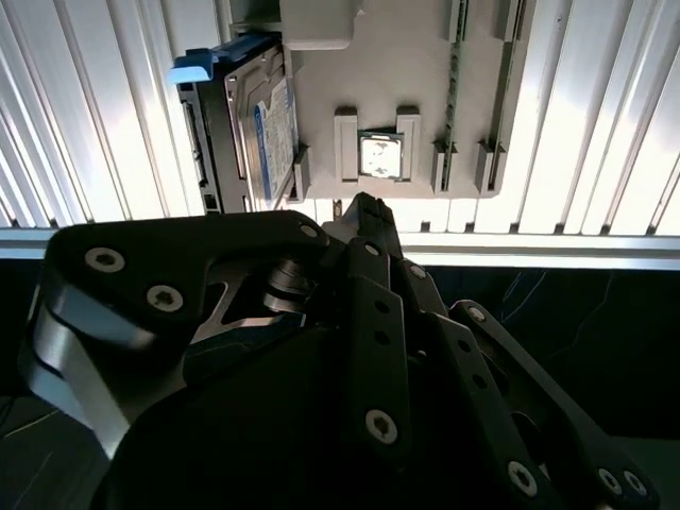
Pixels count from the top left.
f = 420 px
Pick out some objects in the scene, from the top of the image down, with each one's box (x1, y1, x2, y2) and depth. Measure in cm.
1. hard drive: [170, 34, 298, 214]; 18.8 cm
2. silver CPU chip: [360, 133, 403, 180]; 33.2 cm

